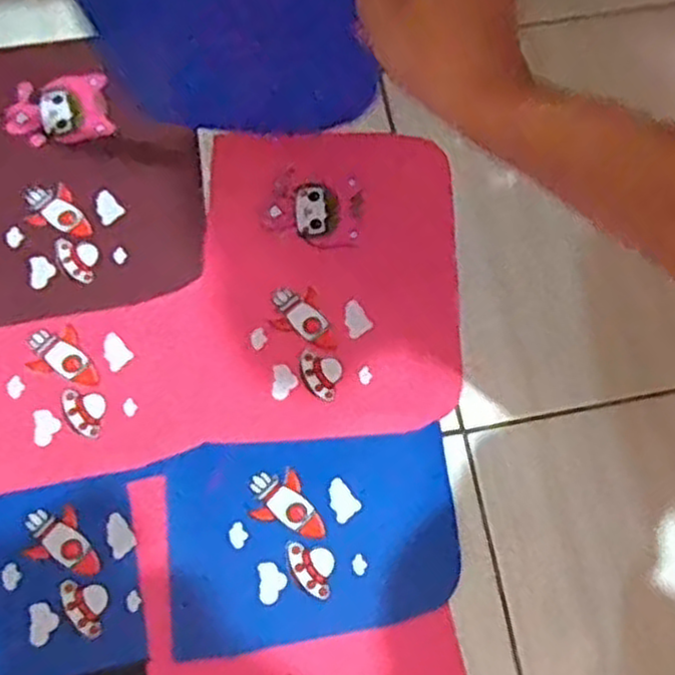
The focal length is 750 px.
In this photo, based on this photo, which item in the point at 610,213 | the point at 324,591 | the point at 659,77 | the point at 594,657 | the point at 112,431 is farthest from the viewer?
the point at 659,77

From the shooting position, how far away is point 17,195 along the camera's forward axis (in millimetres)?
735

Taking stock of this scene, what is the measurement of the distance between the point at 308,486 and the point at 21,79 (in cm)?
50.5

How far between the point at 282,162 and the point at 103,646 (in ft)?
1.413

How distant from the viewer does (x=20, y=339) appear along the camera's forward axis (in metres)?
0.665

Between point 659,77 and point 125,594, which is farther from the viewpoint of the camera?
point 659,77

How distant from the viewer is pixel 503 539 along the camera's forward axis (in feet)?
1.756

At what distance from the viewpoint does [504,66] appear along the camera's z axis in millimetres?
380

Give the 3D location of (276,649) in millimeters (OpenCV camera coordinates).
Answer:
(-45, 226, 526)

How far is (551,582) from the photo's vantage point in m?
0.516

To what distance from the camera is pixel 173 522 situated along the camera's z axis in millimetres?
578

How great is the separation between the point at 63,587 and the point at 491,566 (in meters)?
0.319

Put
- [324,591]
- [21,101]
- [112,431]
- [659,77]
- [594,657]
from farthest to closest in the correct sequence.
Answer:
[21,101] > [659,77] > [112,431] > [324,591] > [594,657]

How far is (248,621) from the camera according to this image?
53.6 cm

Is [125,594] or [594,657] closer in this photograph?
[594,657]

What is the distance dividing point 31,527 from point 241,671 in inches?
7.74

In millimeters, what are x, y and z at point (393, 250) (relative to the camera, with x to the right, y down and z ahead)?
(50, -72, 659)

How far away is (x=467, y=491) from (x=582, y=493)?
88 millimetres

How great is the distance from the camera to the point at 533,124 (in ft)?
1.210

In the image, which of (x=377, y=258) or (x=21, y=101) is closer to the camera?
(x=377, y=258)

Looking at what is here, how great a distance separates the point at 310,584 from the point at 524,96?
1.182 feet

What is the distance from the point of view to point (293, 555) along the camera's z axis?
55.5cm

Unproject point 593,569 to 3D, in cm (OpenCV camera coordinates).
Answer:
(18.9, 17.1, 51.8)
